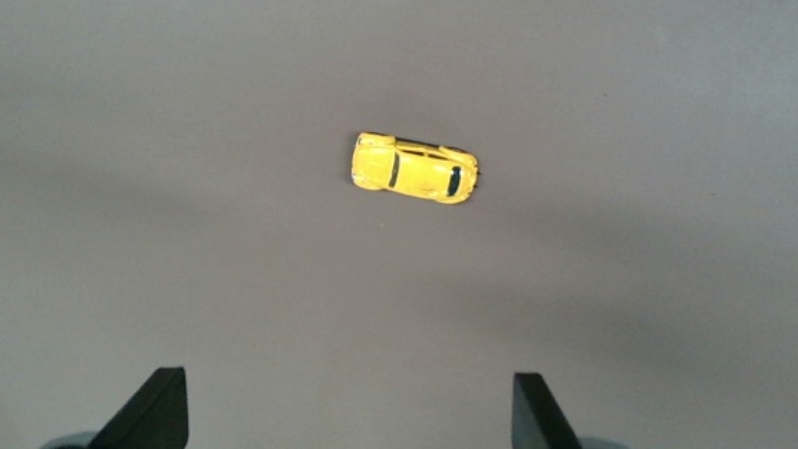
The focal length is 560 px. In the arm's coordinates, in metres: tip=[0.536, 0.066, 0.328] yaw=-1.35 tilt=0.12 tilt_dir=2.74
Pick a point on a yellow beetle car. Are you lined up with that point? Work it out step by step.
Yellow beetle car: pixel (414, 167)
Going straight down, the gripper lands at: (398, 178)
Offset right in the picture ≈ 0.012 m
Offset up in the picture ≈ 0.010 m
Picture right, in the arm's axes = (cos(yaw), sin(yaw)) = (cos(-1.35), sin(-1.35)) = (0.219, -0.976)
Picture up, in the arm's axes = (-sin(yaw), cos(yaw)) = (0.976, 0.219)
Move = offset right × picture right + offset up × picture up = 0.012 × (0.219, -0.976) + 0.010 × (0.976, 0.219) = (0.012, -0.010) m
Target = tip + move = (0.536, 0.066) + (0.012, -0.010) = (0.548, 0.056) m
Length of the move = √(0.012² + (-0.010)²) = 0.016 m
Lined up (within 0.02 m)? 0.016 < 0.02, so yes
